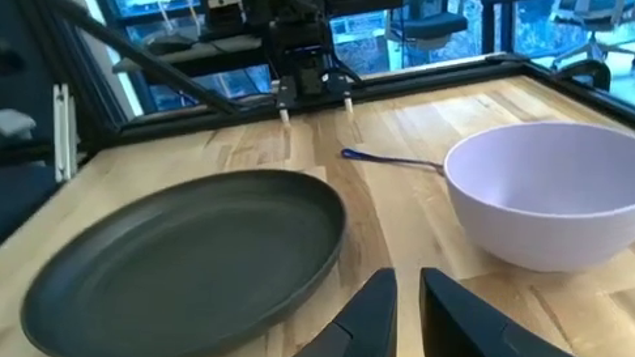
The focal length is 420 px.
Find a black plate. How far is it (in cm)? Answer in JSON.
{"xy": [187, 272], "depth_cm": 35.5}
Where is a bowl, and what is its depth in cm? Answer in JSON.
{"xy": [559, 186], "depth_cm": 35.8}
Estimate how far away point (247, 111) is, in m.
0.701
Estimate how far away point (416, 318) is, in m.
0.290
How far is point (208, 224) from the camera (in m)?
0.417
